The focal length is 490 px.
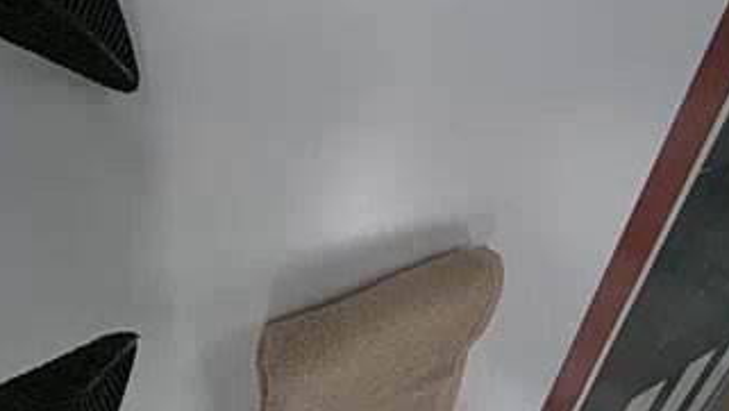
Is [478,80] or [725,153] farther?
[725,153]

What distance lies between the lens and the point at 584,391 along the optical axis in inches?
128.09

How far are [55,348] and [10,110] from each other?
0.111 metres

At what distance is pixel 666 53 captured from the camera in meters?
0.380

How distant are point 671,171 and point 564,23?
2.567 m

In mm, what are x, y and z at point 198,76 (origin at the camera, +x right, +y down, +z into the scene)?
(-67, -53, 196)

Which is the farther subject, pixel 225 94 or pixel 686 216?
pixel 686 216

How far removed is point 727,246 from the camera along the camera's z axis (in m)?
3.530

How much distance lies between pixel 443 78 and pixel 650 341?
3897 millimetres

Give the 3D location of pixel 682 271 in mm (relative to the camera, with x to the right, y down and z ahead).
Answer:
(2001, 417, 3216)

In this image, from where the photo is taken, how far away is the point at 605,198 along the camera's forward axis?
0.431 metres

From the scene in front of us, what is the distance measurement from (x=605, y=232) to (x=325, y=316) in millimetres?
298

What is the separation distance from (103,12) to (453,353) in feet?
1.023

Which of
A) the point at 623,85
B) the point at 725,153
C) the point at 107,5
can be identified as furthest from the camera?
the point at 725,153

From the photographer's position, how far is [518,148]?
0.334m

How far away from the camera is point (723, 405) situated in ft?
19.707

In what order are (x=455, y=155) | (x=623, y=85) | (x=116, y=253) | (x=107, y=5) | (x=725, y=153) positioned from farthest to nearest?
(x=725, y=153), (x=623, y=85), (x=455, y=155), (x=116, y=253), (x=107, y=5)

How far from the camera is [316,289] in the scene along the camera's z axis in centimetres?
28.9

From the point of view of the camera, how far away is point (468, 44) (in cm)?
26.9

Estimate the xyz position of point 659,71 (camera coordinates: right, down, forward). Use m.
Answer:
(0.223, -0.102, 0.387)

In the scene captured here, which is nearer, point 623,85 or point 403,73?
point 403,73

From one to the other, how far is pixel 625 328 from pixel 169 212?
11.200ft

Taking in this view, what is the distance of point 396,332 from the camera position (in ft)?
0.974
